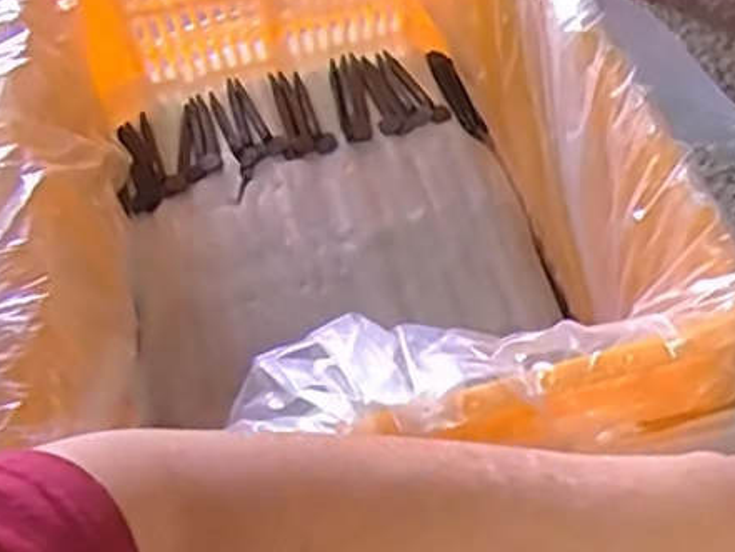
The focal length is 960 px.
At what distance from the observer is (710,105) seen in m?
0.686

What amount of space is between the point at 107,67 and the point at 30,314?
1.161ft

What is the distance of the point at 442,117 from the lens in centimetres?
77.1

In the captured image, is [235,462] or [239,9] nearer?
[235,462]

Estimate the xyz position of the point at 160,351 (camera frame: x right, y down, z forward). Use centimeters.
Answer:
(-14.5, 5.3, 68.0)

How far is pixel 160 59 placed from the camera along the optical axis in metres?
0.768

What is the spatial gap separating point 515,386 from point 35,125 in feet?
1.011

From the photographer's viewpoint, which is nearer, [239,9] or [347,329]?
[347,329]

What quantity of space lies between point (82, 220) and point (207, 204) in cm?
20.3

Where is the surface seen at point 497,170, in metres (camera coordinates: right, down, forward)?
(0.100, -0.081, 0.735)

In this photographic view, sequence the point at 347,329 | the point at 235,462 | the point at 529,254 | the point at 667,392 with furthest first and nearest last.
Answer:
1. the point at 529,254
2. the point at 347,329
3. the point at 667,392
4. the point at 235,462

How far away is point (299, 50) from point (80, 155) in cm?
28.9

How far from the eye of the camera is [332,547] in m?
0.286

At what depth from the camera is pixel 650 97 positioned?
0.492 m

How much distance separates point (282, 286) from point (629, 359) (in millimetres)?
313

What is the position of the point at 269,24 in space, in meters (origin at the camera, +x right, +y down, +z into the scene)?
(-0.079, -0.202, 0.769)

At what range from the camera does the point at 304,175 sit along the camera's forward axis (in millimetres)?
743

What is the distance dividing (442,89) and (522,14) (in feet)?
0.612

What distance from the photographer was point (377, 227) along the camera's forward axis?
69.3cm

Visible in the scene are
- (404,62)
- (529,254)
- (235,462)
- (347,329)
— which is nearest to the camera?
(235,462)

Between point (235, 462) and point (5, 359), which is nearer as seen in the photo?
point (235, 462)

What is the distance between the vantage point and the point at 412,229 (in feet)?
2.270

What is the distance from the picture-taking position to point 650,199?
18.65 inches
